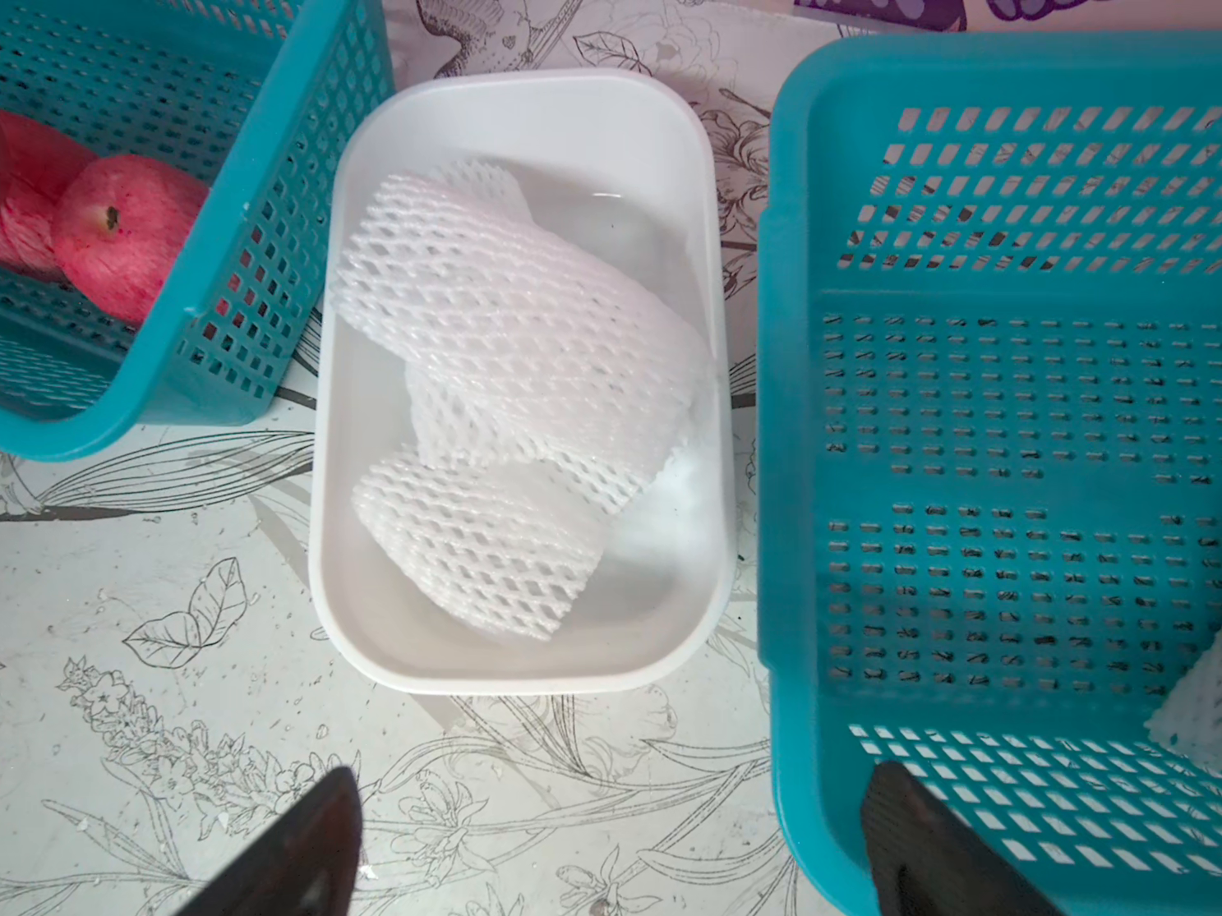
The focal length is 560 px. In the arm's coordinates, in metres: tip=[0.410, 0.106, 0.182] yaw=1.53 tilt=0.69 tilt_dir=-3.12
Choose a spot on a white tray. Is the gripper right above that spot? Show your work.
White tray: pixel (601, 141)
Where the gripper would land: (633, 686)
Offset right in the image ≈ -0.014 m
Offset up in the image ≈ 0.238 m
Image right, in the arm's axes = (cos(yaw), sin(yaw)) = (cos(1.53), sin(1.53)) = (0.041, 0.999)
Image up, in the arm's axes = (-sin(yaw), cos(yaw)) = (-0.999, 0.041)
Move = offset right * image right + offset up * image up = -0.014 * (0.041, 0.999) + 0.238 * (-0.999, 0.041) = (-0.238, -0.004) m
New position = tip + move = (0.410, 0.106) + (-0.238, -0.004) = (0.172, 0.102) m
Distance to move = sqrt((-0.238)^2 + (-0.004)^2) = 0.238 m
Lined up (within 0.02 m)? 0.238 >= 0.02, so no
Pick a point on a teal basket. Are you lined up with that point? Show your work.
Teal basket: pixel (1061, 220)
Where the gripper would land: (633, 686)
Offset right in the image ≈ 0.187 m
Offset up in the image ≈ 0.188 m
Image right, in the arm's axes = (cos(yaw), sin(yaw)) = (cos(1.53), sin(1.53)) = (0.041, 0.999)
Image up, in the arm's axes = (-sin(yaw), cos(yaw)) = (-0.999, 0.041)
Move = offset right * image right + offset up * image up = 0.187 * (0.041, 0.999) + 0.188 * (-0.999, 0.041) = (-0.180, 0.195) m
New position = tip + move = (0.410, 0.106) + (-0.180, 0.195) = (0.230, 0.301) m
Distance to move = sqrt((-0.180)^2 + 0.195^2) = 0.265 m
Lined up (within 0.02 m)? 0.265 >= 0.02, so no
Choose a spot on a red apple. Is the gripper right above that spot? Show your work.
Red apple: pixel (129, 207)
Where the gripper would land: (633, 686)
Offset right in the image ≈ -0.211 m
Offset up in the image ≈ 0.186 m
Image right, in the arm's axes = (cos(yaw), sin(yaw)) = (cos(1.53), sin(1.53)) = (0.041, 0.999)
Image up, in the arm's axes = (-sin(yaw), cos(yaw)) = (-0.999, 0.041)
Move = offset right * image right + offset up * image up = -0.211 * (0.041, 0.999) + 0.186 * (-0.999, 0.041) = (-0.194, -0.203) m
New position = tip + move = (0.410, 0.106) + (-0.194, -0.203) = (0.216, -0.097) m
Distance to move = sqrt((-0.194)^2 + (-0.203)^2) = 0.281 m
Lined up (within 0.02 m)? 0.281 >= 0.02, so no
